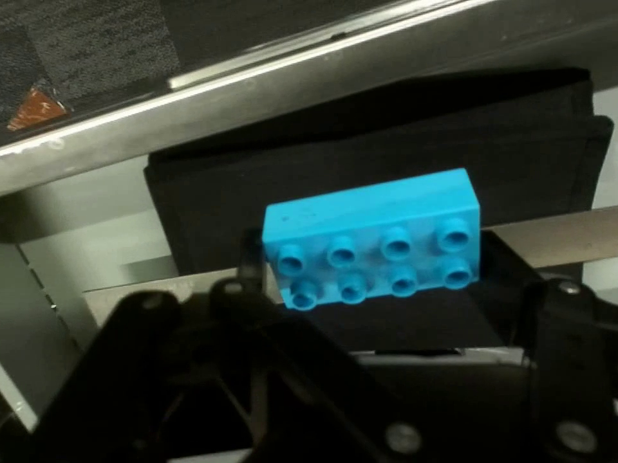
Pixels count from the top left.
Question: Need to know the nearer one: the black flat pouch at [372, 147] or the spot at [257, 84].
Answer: The spot at [257, 84] is in front.

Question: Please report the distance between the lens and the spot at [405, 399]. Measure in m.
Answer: About 0.079 meters from the camera.

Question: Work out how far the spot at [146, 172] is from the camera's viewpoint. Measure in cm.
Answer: Somewhere near 21.5 centimeters.

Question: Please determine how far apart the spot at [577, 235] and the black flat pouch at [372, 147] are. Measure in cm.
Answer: That's roughly 9.7 centimeters.

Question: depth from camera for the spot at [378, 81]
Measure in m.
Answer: I'd estimate 0.143 meters.

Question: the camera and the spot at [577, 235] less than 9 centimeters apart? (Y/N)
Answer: N

